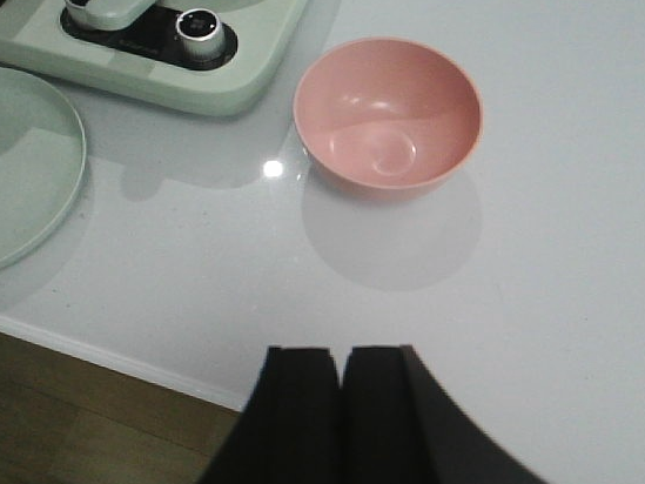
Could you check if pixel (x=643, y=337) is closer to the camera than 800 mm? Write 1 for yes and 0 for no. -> 1
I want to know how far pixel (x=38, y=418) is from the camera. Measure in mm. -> Approx. 1090 mm.
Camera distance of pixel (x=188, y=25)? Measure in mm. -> Approx. 403 mm.
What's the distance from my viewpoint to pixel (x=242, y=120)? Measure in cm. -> Approx. 46.8 cm.
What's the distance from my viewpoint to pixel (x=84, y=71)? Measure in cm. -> Approx. 42.4 cm.
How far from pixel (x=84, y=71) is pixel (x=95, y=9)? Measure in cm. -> Approx. 6.2 cm.
